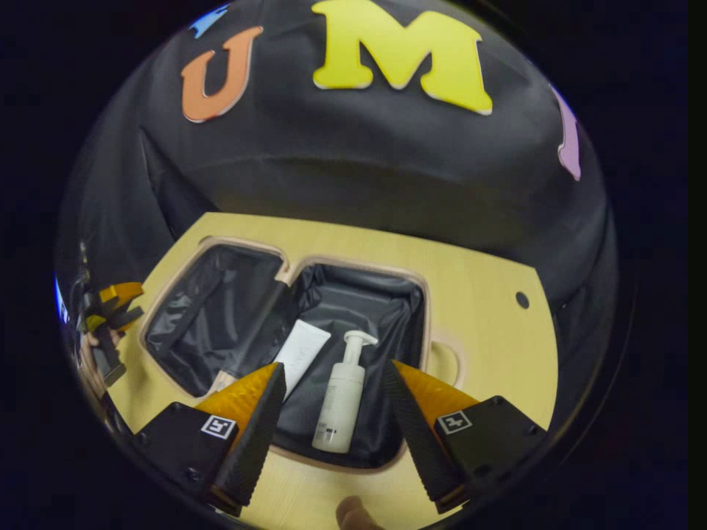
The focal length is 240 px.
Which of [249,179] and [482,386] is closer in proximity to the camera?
[482,386]

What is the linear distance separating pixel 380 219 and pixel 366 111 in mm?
307

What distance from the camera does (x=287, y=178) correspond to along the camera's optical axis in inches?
20.52

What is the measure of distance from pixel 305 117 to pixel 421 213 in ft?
1.228

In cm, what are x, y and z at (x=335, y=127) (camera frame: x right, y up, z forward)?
(-2.9, 33.6, 44.3)

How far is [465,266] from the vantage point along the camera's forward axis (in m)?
0.503

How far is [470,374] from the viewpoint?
1.044ft

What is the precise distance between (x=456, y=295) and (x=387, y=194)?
30.5 cm

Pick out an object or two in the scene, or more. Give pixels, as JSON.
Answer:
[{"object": "pump bottle", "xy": [339, 401]}, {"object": "open suitcase", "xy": [216, 250]}, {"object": "white tube", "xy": [303, 350]}]

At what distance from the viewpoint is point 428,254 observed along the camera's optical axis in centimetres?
52.6

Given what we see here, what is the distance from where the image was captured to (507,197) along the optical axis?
48.8 cm

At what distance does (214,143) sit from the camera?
1.365 feet

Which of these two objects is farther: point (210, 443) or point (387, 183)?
point (387, 183)

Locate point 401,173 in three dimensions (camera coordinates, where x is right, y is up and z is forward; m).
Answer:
(0.114, 0.240, 0.514)

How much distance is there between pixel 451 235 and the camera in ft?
2.007

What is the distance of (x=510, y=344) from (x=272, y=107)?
27.60 inches

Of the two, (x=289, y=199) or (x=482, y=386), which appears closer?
(x=482, y=386)

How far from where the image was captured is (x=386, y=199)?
0.570 metres
